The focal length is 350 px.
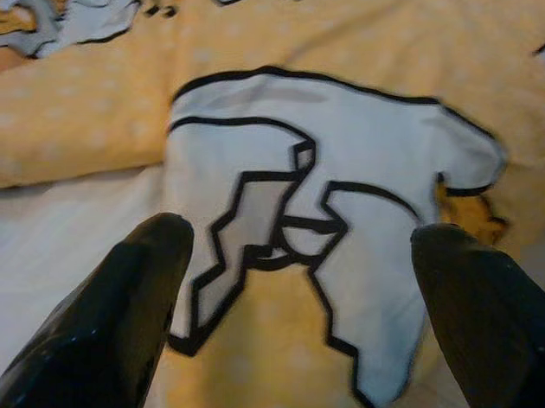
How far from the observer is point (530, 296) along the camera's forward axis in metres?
0.062

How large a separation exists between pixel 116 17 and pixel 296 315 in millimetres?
345

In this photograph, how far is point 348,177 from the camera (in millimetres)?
180

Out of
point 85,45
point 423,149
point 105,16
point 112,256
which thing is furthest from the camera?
point 105,16

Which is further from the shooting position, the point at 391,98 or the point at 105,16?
the point at 105,16

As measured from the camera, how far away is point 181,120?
0.204 meters

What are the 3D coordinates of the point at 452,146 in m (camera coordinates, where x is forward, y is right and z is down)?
(0.203, 0.103, -0.033)

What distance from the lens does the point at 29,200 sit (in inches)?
8.39

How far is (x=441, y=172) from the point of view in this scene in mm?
197

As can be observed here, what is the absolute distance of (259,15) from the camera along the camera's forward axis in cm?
22.2

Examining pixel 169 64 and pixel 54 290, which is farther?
pixel 169 64

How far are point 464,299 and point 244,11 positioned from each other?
21.7cm

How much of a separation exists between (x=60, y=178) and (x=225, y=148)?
105mm

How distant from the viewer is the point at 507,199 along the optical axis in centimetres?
22.5

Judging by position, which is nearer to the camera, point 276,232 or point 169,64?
point 276,232

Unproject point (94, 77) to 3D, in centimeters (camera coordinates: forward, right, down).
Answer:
(22.8, -11.4, -8.1)

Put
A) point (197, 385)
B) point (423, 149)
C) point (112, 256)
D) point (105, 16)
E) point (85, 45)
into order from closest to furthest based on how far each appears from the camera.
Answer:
point (112, 256), point (197, 385), point (423, 149), point (85, 45), point (105, 16)

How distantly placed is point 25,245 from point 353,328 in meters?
0.179

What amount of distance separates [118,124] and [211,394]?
156mm

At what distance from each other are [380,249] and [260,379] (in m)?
0.080

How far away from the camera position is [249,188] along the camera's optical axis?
0.173 m

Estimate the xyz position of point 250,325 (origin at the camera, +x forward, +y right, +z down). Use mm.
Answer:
(152, -9, 52)

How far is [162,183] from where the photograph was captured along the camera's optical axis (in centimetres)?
20.7
